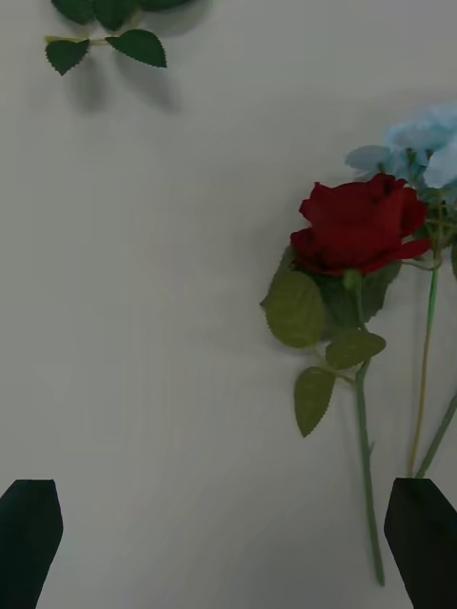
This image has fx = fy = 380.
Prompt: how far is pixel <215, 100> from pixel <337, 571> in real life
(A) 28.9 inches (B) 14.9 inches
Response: B

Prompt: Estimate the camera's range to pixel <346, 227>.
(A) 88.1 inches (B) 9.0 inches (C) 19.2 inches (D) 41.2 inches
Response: B

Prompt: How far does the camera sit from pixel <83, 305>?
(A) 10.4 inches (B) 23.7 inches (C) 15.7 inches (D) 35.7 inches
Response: A

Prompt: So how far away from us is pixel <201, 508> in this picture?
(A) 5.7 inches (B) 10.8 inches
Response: B

